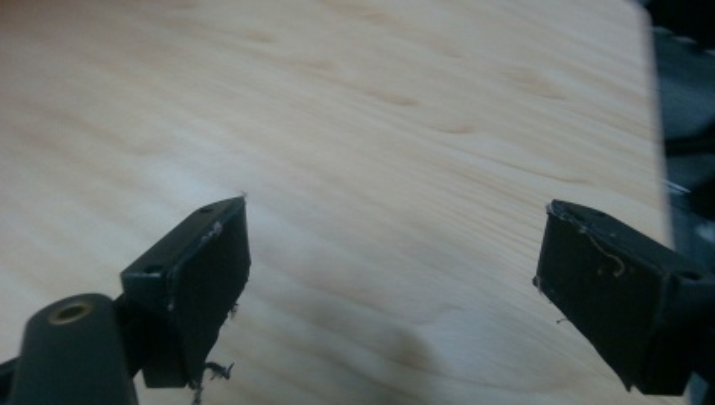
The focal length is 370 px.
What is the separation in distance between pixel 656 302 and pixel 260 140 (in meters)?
0.143

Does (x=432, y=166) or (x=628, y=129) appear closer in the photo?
(x=432, y=166)

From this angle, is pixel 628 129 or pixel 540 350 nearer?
pixel 540 350

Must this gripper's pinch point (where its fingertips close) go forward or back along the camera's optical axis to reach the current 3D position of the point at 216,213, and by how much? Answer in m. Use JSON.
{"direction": "back", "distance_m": 0.027}

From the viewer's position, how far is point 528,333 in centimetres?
13.8

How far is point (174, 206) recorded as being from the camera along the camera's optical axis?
137mm

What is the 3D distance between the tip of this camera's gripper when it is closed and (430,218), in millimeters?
51

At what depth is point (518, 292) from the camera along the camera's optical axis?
0.147 metres

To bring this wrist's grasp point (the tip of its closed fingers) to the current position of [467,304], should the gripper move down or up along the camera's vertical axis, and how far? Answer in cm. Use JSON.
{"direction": "down", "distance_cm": 3.2}

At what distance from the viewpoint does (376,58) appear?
0.692ft

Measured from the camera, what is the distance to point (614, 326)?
73 mm

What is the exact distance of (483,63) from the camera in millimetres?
230

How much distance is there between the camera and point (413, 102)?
0.644ft

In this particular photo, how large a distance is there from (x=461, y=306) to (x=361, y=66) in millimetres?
137

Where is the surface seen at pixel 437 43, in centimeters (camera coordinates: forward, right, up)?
(23.2, 5.1, 10.1)

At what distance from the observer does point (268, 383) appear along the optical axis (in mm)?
111

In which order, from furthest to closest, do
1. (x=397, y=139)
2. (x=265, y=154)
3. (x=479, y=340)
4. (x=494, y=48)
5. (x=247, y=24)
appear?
(x=494, y=48) > (x=247, y=24) > (x=397, y=139) > (x=265, y=154) > (x=479, y=340)

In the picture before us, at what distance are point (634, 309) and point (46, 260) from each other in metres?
0.160

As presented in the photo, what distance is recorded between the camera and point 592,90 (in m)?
0.239

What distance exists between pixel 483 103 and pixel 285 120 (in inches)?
4.42

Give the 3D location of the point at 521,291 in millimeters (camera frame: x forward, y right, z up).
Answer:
(147, 67, -36)

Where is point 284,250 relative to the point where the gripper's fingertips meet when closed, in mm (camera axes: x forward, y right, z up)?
(24, -36, -11)

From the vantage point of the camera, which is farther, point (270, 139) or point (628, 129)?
point (628, 129)

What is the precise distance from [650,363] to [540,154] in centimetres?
14.7

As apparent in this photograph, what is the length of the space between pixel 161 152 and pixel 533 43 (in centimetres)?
24.8

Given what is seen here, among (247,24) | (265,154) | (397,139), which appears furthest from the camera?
(247,24)

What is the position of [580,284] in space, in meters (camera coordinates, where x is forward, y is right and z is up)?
(0.081, 0.050, -0.018)
